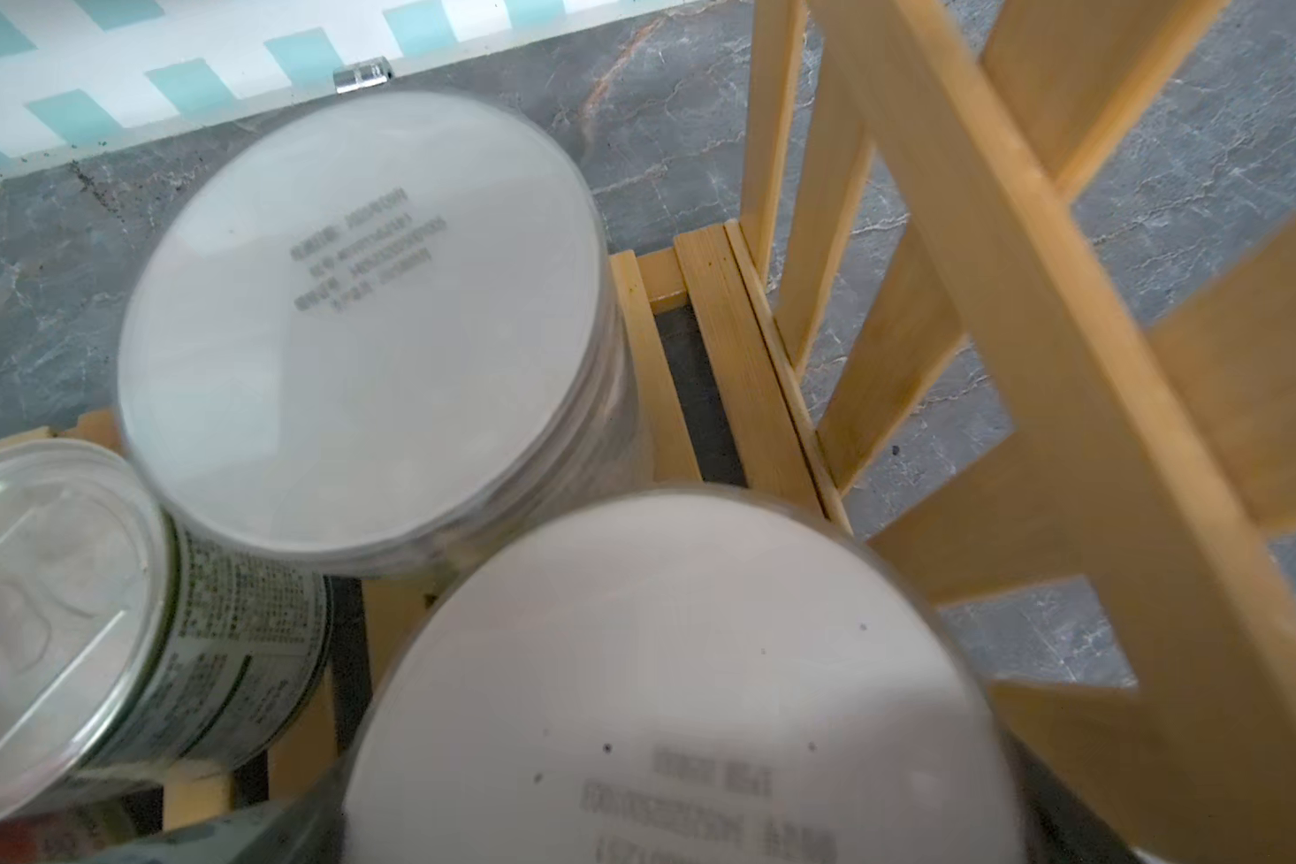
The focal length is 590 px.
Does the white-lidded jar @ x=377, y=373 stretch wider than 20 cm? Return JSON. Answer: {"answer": false}
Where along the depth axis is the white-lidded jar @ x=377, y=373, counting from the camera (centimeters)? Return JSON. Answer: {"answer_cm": 10.0}
